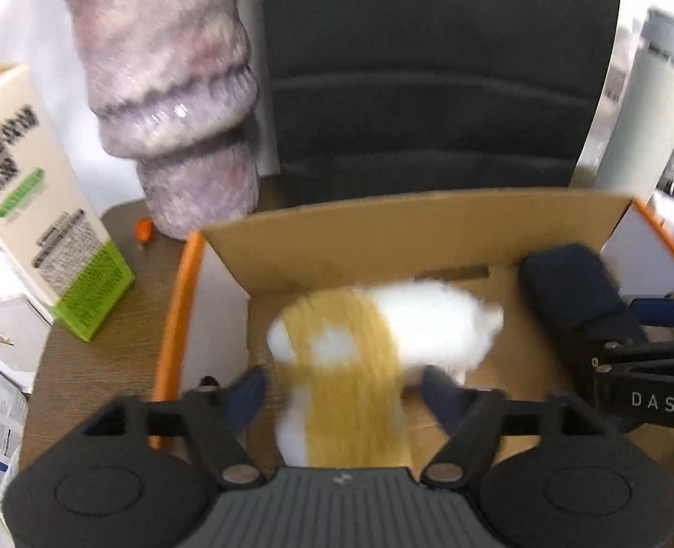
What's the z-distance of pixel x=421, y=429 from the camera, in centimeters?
16.9 centimeters
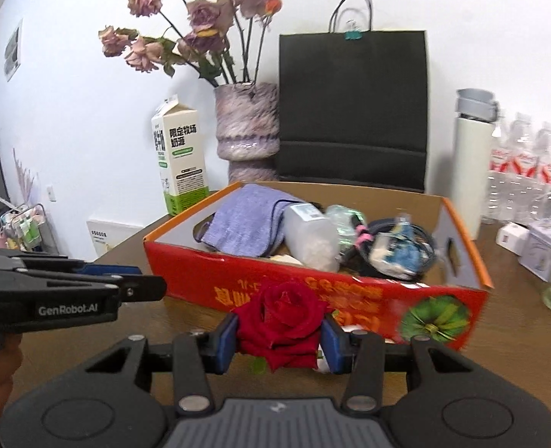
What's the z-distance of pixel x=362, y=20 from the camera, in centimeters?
42.8 centimeters
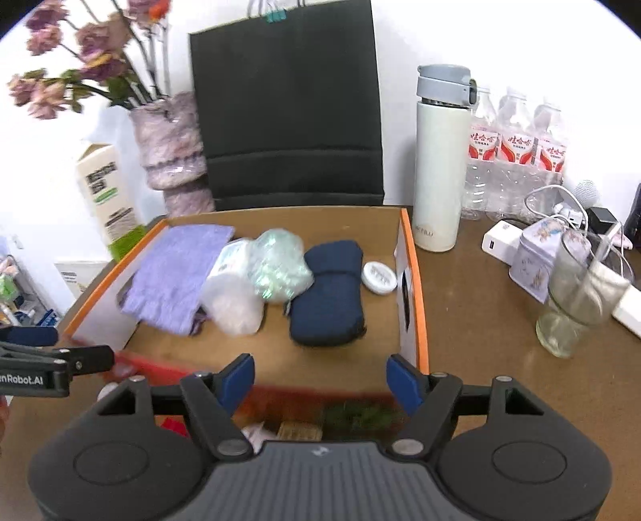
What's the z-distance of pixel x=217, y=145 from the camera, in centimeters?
36.7 centimeters
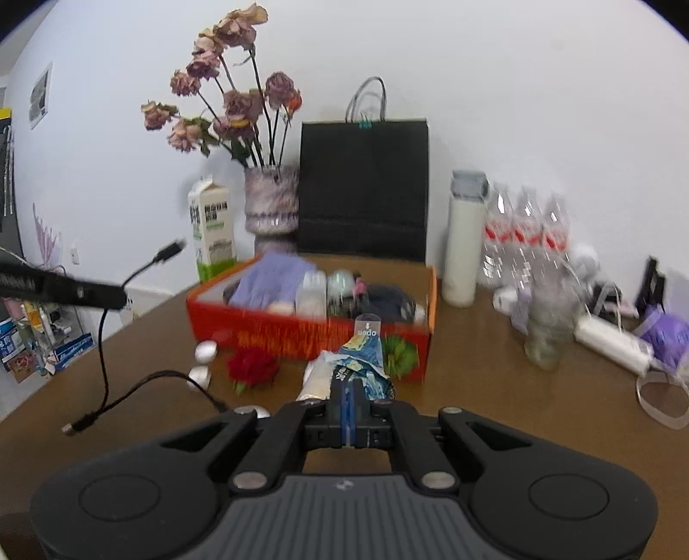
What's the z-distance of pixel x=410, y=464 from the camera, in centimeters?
6.2 centimeters
